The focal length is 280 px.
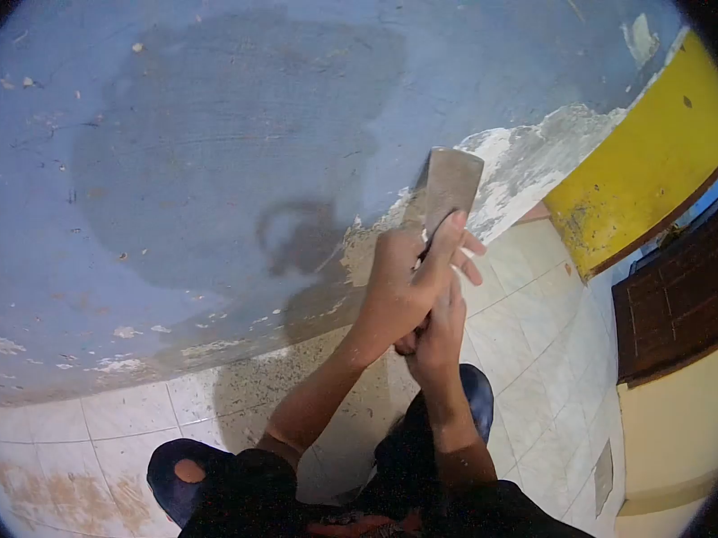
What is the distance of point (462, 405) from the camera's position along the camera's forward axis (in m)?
0.264

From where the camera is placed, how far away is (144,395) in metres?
0.492

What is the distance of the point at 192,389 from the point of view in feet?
1.803

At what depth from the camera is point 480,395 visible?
0.369 m

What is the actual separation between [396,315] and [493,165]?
0.611ft

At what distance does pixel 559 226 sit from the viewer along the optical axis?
1.572 meters

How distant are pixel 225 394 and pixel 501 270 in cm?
116.2

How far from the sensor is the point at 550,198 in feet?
5.219

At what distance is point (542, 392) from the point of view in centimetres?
90.6

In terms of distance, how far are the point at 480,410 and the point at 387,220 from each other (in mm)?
318

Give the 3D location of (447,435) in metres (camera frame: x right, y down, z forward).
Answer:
(0.109, 0.201, 0.278)

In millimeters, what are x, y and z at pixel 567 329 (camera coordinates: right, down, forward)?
(1176, 330, 1194)

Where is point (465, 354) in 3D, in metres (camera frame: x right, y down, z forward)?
(0.354, 0.281, 0.837)

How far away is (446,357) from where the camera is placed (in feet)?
0.787

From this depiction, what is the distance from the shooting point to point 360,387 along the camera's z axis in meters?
0.694

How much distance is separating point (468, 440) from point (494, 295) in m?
0.869

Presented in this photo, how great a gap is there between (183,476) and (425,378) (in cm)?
28.4
